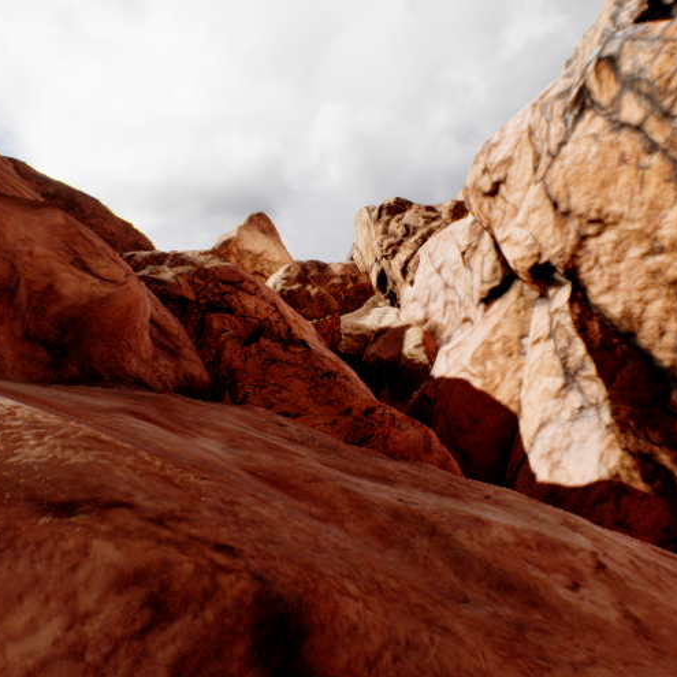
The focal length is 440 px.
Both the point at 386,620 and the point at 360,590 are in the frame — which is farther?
the point at 360,590

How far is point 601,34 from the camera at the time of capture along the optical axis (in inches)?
596

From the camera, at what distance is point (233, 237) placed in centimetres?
5478

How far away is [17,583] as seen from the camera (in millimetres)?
1656

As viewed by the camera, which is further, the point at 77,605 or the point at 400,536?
the point at 400,536

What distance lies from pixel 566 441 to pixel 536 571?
12713mm

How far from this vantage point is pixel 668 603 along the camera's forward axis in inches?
183

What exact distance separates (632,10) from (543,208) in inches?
269

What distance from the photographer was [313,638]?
235 centimetres

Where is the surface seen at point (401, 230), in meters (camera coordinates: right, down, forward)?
(7.28, -12.64, 50.38)

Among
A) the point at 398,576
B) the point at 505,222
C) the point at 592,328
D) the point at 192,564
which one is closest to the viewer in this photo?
the point at 192,564

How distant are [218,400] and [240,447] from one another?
386 inches

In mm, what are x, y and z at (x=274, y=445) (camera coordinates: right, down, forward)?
(-814, 1332, 5580)

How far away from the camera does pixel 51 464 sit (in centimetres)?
216

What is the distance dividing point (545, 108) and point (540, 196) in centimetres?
354

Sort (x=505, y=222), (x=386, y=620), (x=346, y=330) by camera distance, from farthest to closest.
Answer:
(x=346, y=330) → (x=505, y=222) → (x=386, y=620)

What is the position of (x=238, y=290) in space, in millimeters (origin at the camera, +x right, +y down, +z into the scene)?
(-4826, -2348, 20935)

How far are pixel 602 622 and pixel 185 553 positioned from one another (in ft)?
12.5

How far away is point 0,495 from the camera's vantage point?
180 cm

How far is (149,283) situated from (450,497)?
53.0ft

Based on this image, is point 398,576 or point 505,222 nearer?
point 398,576

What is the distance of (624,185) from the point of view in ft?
48.2

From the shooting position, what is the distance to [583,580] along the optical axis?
14.7 feet
